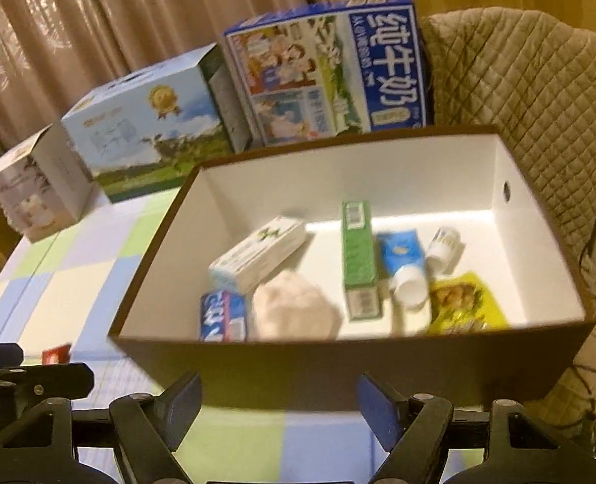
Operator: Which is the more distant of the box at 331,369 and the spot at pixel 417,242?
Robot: The spot at pixel 417,242.
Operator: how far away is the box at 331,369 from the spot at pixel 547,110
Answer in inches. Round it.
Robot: 25 in.
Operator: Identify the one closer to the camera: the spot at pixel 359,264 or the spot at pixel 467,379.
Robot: The spot at pixel 467,379.
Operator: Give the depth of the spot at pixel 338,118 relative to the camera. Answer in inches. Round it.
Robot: 23 in.
